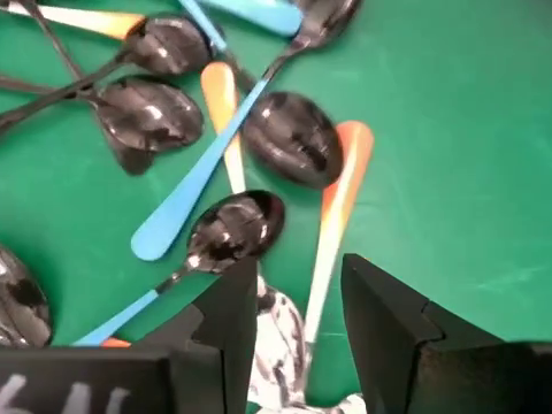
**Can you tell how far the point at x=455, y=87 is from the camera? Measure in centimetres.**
20.5

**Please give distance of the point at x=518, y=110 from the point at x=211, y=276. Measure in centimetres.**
18.6

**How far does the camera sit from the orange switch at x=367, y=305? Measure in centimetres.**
Not visible

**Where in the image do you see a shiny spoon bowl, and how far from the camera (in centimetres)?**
x=277, y=344, 16.5 cm

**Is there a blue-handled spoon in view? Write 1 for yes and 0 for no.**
1

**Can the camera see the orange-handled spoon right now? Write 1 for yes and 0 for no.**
1

